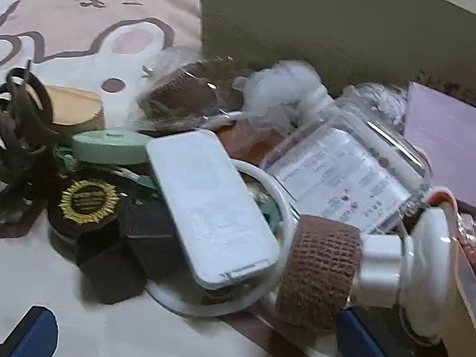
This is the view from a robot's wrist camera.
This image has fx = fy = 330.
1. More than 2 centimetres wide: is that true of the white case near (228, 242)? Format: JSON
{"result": true}
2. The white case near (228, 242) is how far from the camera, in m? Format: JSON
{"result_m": 0.138}
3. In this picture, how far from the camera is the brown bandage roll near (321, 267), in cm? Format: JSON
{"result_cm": 10.8}
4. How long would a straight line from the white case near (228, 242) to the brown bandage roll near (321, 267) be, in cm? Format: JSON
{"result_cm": 4.2}
